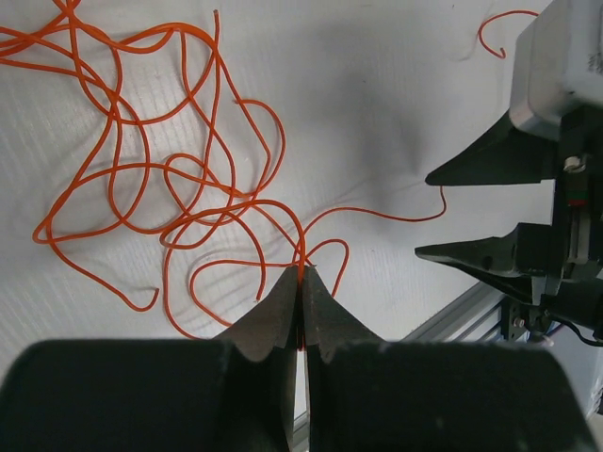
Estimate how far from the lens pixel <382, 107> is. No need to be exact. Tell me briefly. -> Its depth is about 25 cm.
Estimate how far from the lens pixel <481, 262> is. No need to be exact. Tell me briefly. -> Its depth is about 20 cm.
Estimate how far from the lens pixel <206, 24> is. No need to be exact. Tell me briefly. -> Its depth is about 18 cm.
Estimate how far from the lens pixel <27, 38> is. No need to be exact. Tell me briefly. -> Its depth is about 14 cm.
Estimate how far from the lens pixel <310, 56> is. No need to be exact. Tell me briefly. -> Its depth is about 21 cm.
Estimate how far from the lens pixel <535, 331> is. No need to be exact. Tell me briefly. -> Its depth is about 48 cm.
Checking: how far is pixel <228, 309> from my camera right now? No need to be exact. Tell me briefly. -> It's 23 cm away.
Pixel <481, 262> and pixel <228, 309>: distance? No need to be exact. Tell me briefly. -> Roughly 15 cm in a straight line.
